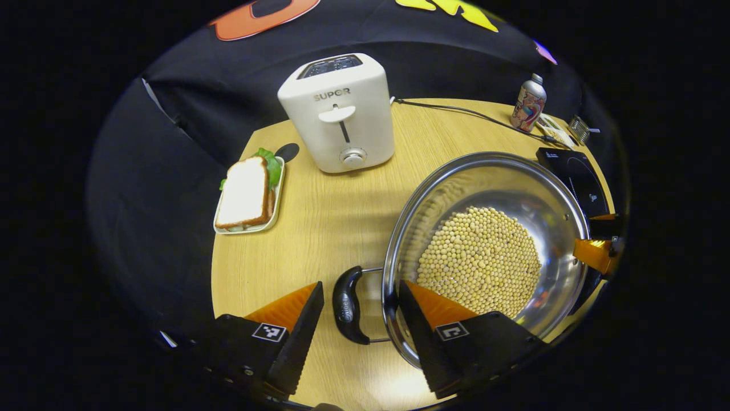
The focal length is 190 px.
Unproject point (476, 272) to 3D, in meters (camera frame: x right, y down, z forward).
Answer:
(0.130, 0.084, 0.171)

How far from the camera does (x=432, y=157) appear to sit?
265mm

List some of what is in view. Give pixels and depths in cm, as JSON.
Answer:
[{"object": "wooden table", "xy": [319, 228], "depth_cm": 23.8}, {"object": "steel pot", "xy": [502, 177], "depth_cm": 16.8}, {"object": "small plate", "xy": [268, 224], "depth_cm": 22.8}, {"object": "white toaster", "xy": [339, 114], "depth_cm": 16.2}]

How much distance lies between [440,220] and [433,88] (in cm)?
41.1

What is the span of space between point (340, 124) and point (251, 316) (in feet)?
0.70

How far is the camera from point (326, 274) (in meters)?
0.21

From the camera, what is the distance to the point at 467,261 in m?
0.18

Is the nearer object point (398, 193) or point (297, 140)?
point (398, 193)

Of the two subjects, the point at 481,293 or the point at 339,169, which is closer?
the point at 481,293

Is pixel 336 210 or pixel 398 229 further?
pixel 336 210

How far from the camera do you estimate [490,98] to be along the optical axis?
0.35 m

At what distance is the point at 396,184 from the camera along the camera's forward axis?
0.826ft

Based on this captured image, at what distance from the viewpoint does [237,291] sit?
204 mm

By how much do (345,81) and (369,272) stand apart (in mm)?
230

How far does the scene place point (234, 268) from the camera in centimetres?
22.3

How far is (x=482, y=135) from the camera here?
27.6 cm

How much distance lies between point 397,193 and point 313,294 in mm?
179

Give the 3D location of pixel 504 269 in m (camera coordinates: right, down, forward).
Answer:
(0.173, 0.086, 0.163)
